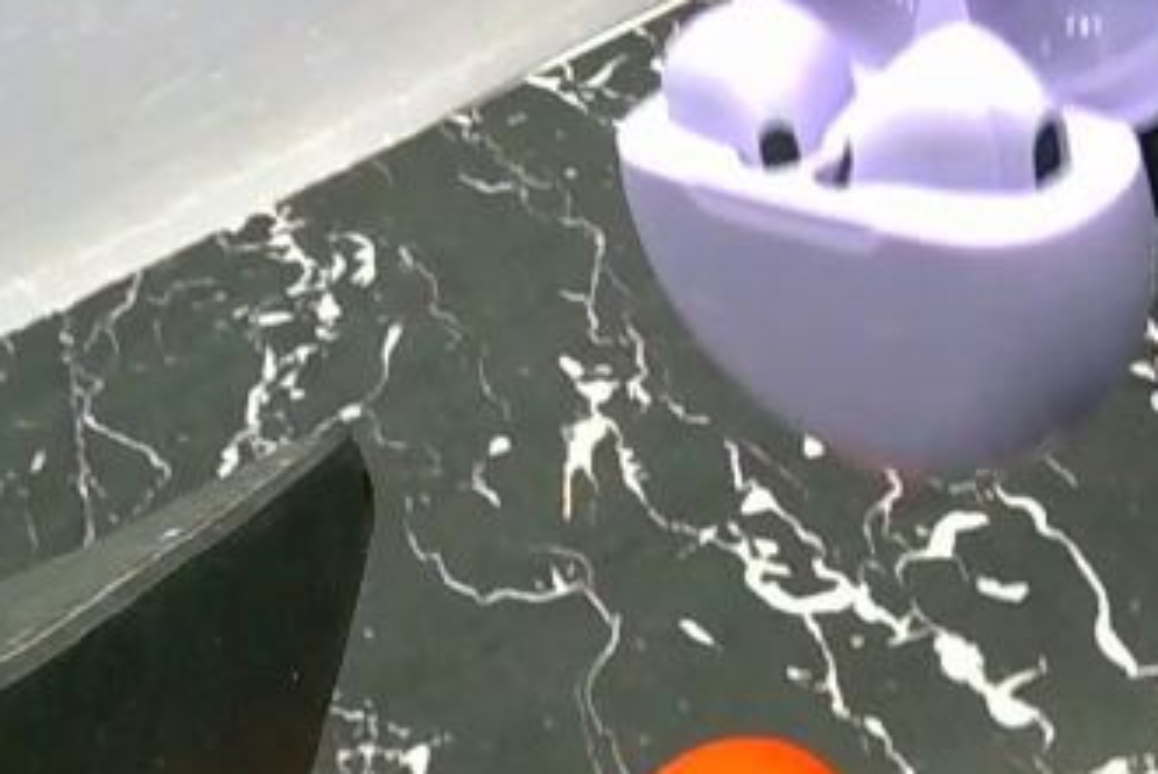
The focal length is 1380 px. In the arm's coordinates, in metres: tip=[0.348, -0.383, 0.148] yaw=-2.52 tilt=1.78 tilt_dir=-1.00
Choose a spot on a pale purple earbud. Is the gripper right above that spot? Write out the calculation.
Pale purple earbud: pixel (757, 75)
Spot straight below the gripper: (765, 485)
Error right in the image ≈ 0.012 m
Error up in the image ≈ -0.006 m, ignoring height (the point only appears above the landing spot because of the viewpoint)
Image right, in the arm's axes = (cos(yaw), sin(yaw)) = (cos(-2.52), sin(-2.52)) = (-0.813, -0.582)
Image up, in the arm's axes = (-sin(yaw), cos(yaw)) = (0.582, -0.813)
Move = error right * image right + error up * image up = 0.012 * (-0.813, -0.582) + (-0.006) * (0.582, -0.813) = (-0.013, -0.002) m
Goal = tip + move = (0.348, -0.383) + (-0.013, -0.002) = (0.335, -0.385) m
Length of the move = sqrt((-0.013)^2 + (-0.002)^2) = 0.013 m
Lined up (within 0.02 m)? 0.013 < 0.02, so yes
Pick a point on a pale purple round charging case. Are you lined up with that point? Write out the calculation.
Pale purple round charging case: pixel (928, 327)
Spot straight below the gripper: (765, 485)
Error right in the image ≈ 0.022 m
Error up in the image ≈ -0.024 m, ignoring height (the point only appears above the landing spot because of the viewpoint)
Image right, in the arm's axes = (cos(yaw), sin(yaw)) = (cos(-2.52), sin(-2.52)) = (-0.813, -0.582)
Image up, in the arm's axes = (-sin(yaw), cos(yaw)) = (0.582, -0.813)
Move = error right * image right + error up * image up = 0.022 * (-0.813, -0.582) + (-0.024) * (0.582, -0.813) = (-0.032, 0.007) m
Goal = tip + move = (0.348, -0.383) + (-0.032, 0.007) = (0.316, -0.376) m
Length of the move = sqrt((-0.032)^2 + 0.007^2) = 0.033 m
Lined up (within 0.02 m)? 0.033 >= 0.02, so no
